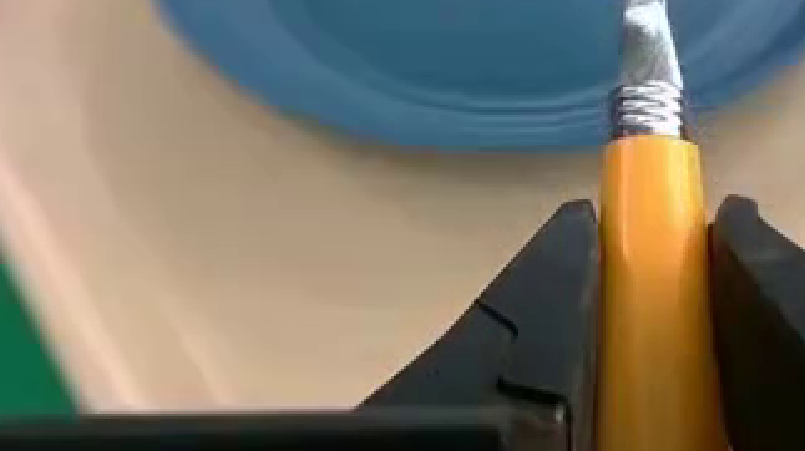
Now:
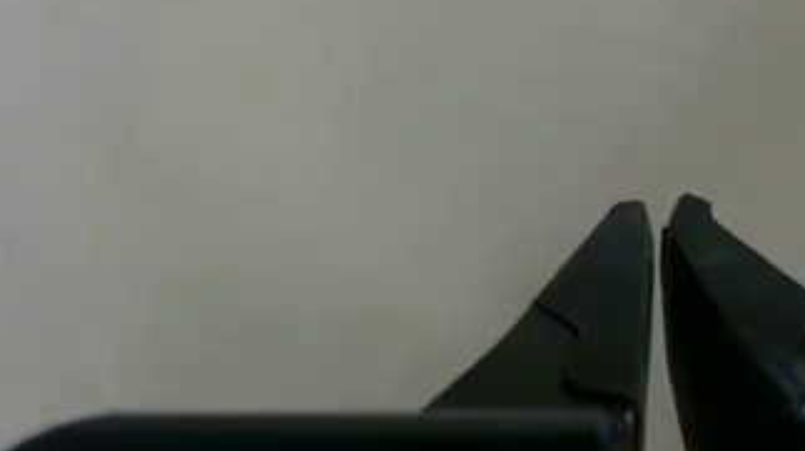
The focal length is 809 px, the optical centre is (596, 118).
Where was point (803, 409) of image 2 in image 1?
on the gripper
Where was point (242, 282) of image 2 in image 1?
out of view
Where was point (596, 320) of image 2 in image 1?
on the gripper
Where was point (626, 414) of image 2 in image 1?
on the gripper
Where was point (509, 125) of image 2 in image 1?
out of view
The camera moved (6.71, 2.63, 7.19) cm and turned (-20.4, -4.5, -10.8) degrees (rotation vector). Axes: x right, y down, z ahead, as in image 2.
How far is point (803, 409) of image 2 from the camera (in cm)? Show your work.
Match in image 1: it moves with the camera, so can't triangulate
Depth by eye ≈ 5.7 cm
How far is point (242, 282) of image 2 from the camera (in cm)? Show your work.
Match in image 1: out of view, so can't triangulate
Depth by eye ≈ 12.6 cm
